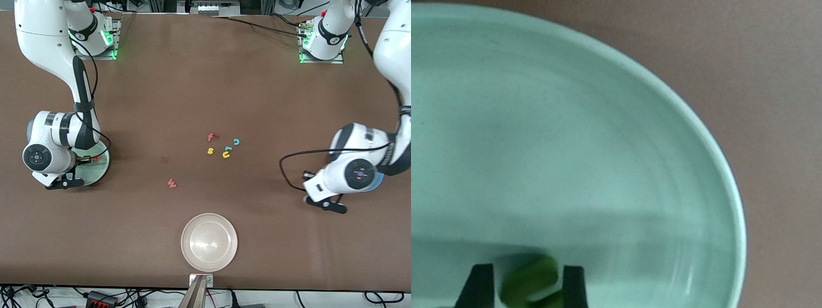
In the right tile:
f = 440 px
- Let me know the depth of the green plate at (648, 142). I need it in centimetres.
- 15.0cm.
- Please tell me the depth of pixel (445, 7) as seen from the camera. I need it in centimetres.
- 10.1cm.
- How far are pixel (649, 33) and the green plate at (648, 142) from each other in centimetres?
- 3.6cm.
- Pixel (535, 158) is it farther from camera than pixel (633, 305)?
- No.
- If I drew a straight line from pixel (804, 39) to pixel (459, 290), how long would it be in centimetres?
- 15.5cm.
- ok so pixel (738, 288) and pixel (649, 33), which one is further away from the camera in this shot
- Pixel (738, 288).
- I'm wondering how far pixel (445, 7) is from pixel (633, 305). I need it in centimetres.
- 13.6cm.
- Find the distance between pixel (459, 290) and the camera. I need it in centimetres.
- 16.4cm.
